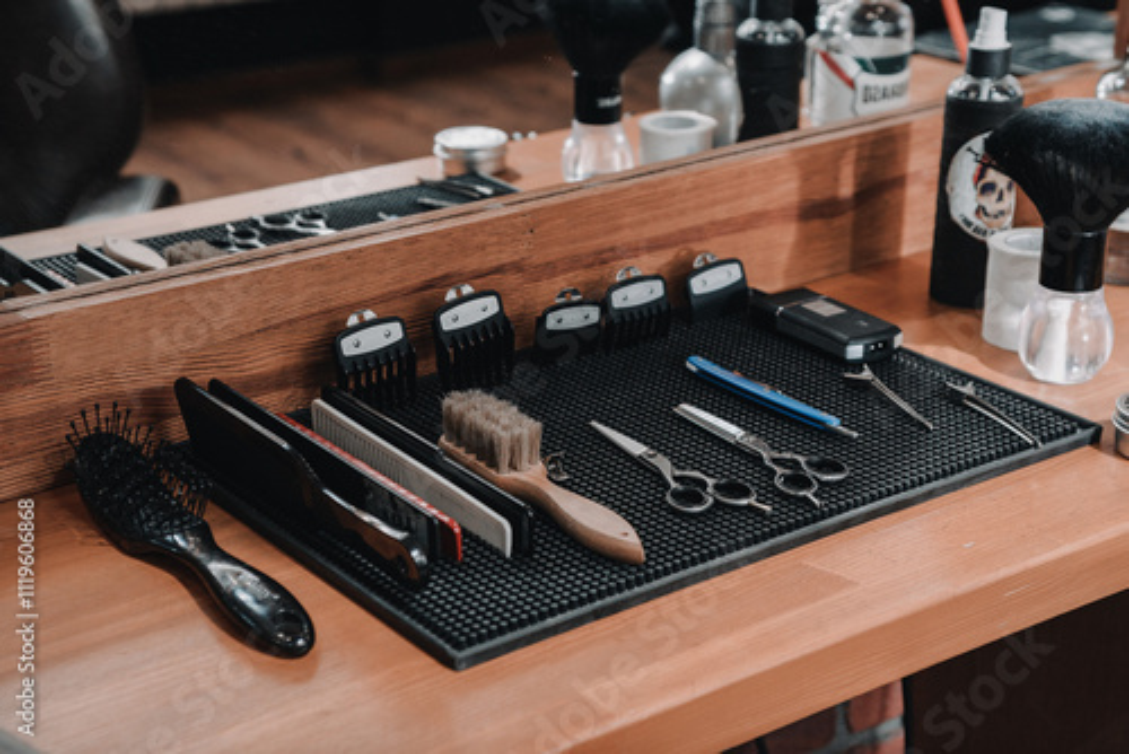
the wooden handle brush near <527, 472>-the black spray bottle near <967, 172> closer to camera - the wooden handle brush
the barber scissors near <777, 461> depth value - 1.27 m
the fine tooth comb near <290, 484> or point <563, 332> farther away - point <563, 332>
lens-to-black rubber mat near <667, 533> distance - 1.19 m
point <800, 366> z-depth - 1.39 m
straight-line distance the fine tooth comb near <290, 484> to the barber scissors near <777, 461> - 0.28 m
the wooden handle brush near <527, 472> / the black hair brush near <177, 524> distance - 0.19 m
